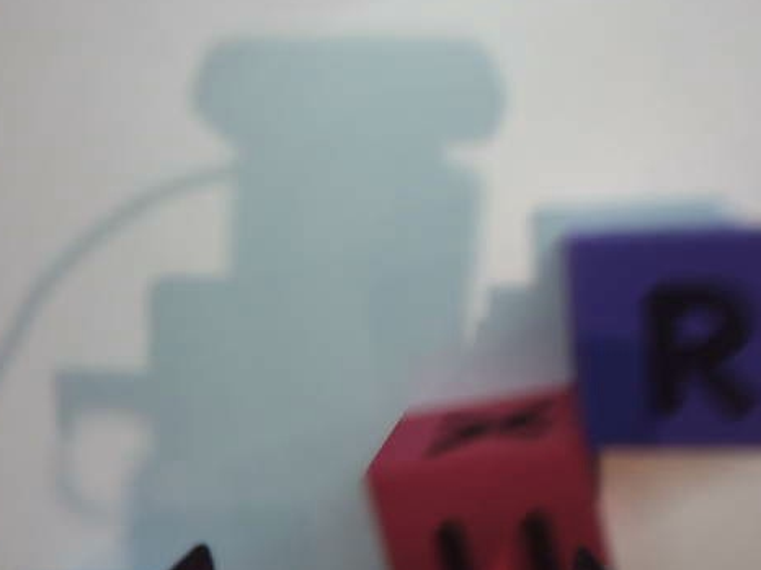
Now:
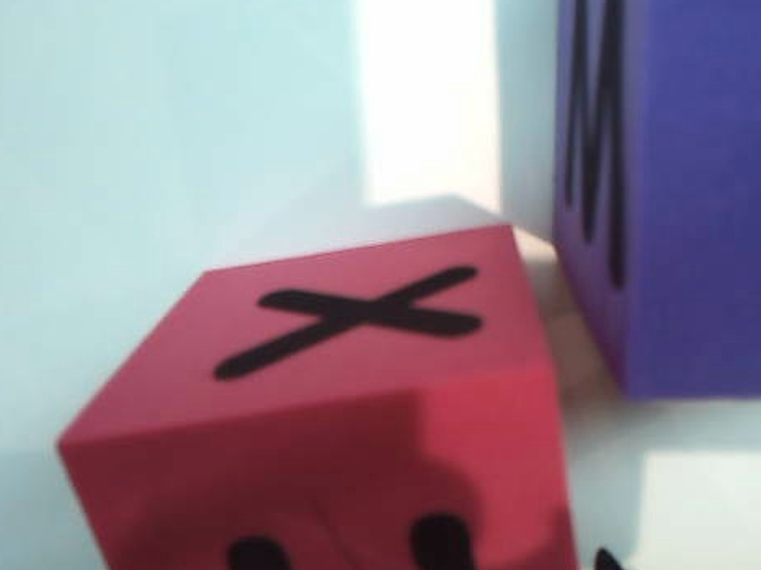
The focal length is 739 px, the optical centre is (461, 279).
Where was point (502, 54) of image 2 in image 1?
[541, 286]
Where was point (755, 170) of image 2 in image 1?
[627, 344]
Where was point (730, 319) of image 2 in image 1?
[626, 409]
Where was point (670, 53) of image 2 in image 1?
[587, 298]
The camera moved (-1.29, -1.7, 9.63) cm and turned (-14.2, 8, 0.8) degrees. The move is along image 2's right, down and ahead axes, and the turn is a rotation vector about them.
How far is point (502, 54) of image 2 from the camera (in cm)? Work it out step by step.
Match in image 1: (541, 286)
Lens distortion: small
Corrected for the turn = (541, 286) rotated by (14.2, -8, -0.8) degrees = (437, 99)
Disparity in x = 437 − 502 = -65 px
Pixels from centre = 437 − 461 = -24 px
Depth = (focal length × move right − pixels from centre × move ahead) ÷ disparity = (739 × (-1.29) − (-24) × 9.63) ÷ (-65) = (-953.31 − (-231.12)) ÷ (-65) = -722.19 ÷ (-65) = 11.1 cm
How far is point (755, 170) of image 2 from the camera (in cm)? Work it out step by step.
Match in image 1: (627, 344)
Lens distortion: small
Corrected for the turn = (627, 344) rotated by (14.2, -8, -0.8) degrees = (521, 158)
Disparity in x = 521 − 755 = -234 px
Pixels from centre = 521 − 461 = 60 px
Depth = (focal length × move right − pixels from centre × move ahead) ÷ disparity = (739 × (-1.29) − 60 × 9.63) ÷ (-234) = (-953.31 − 577.8) ÷ (-234) = -1531.11 ÷ (-234) = 6.5 cm
